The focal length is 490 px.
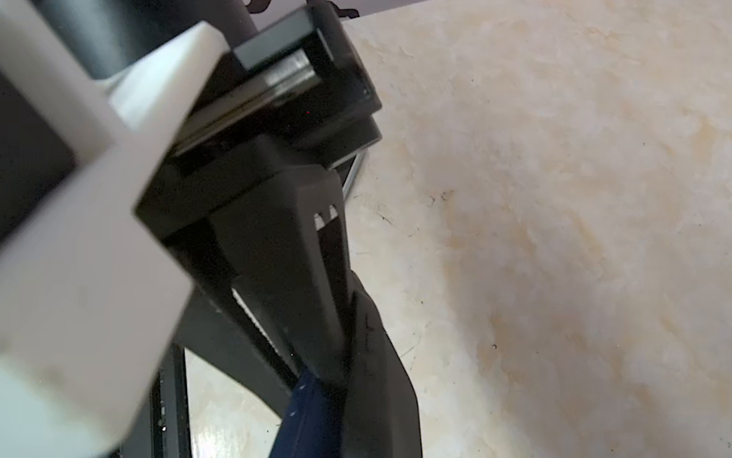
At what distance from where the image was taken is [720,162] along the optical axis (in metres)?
0.429

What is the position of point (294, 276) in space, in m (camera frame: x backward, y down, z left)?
(-0.121, 0.011, 0.017)

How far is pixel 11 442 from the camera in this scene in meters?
0.049

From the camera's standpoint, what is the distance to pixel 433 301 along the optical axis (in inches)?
15.30

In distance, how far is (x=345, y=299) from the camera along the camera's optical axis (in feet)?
0.503

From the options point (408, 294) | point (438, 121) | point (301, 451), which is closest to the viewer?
point (301, 451)

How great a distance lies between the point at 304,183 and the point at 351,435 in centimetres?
5.7

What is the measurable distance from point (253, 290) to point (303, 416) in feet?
0.102

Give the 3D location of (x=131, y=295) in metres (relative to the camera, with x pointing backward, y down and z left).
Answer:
(-0.060, 0.007, 0.027)

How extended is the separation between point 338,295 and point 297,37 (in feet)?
0.236

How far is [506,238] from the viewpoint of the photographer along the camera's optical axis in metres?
0.413

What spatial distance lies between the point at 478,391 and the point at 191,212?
283mm

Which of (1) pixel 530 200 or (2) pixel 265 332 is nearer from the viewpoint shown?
(2) pixel 265 332

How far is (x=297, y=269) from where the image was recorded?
12.1 cm

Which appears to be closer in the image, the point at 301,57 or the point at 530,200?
the point at 301,57

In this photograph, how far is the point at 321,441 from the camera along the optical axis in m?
0.114

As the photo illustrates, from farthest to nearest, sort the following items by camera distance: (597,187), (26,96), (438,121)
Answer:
(438,121) → (597,187) → (26,96)

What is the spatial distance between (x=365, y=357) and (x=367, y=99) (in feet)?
0.215

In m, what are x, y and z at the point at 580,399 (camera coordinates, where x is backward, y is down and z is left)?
(-0.332, 0.115, -0.154)

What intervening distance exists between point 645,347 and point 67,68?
38.8 centimetres

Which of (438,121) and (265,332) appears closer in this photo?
(265,332)

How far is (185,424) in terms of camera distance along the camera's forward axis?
1.194 ft

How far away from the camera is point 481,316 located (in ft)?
1.234
